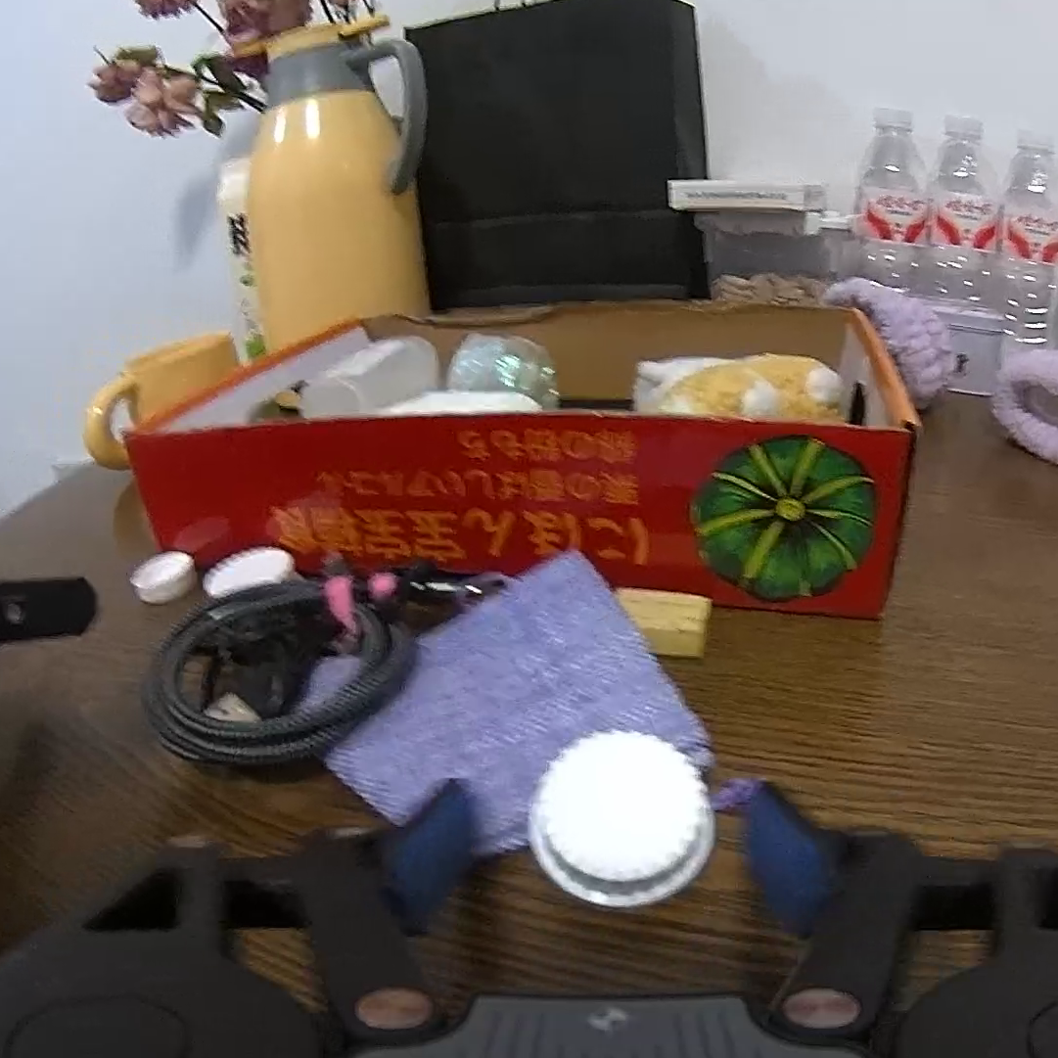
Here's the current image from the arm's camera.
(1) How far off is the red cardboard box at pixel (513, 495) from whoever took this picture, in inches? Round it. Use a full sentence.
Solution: The depth of the red cardboard box at pixel (513, 495) is 10 inches.
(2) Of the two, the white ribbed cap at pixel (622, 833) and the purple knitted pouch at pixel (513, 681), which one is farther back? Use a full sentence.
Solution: As for the white ribbed cap at pixel (622, 833) and the purple knitted pouch at pixel (513, 681), the farther away is the purple knitted pouch.
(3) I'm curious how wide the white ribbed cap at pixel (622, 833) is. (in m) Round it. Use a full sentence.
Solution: The real-world width of the white ribbed cap at pixel (622, 833) is close to 0.04 metres.
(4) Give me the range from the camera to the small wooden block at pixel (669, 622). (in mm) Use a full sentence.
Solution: The small wooden block at pixel (669, 622) lies at roughly 229 millimetres from the camera.
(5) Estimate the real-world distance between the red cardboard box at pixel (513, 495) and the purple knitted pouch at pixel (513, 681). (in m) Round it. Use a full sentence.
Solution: The distance from the red cardboard box at pixel (513, 495) to the purple knitted pouch at pixel (513, 681) is 0.07 metres.
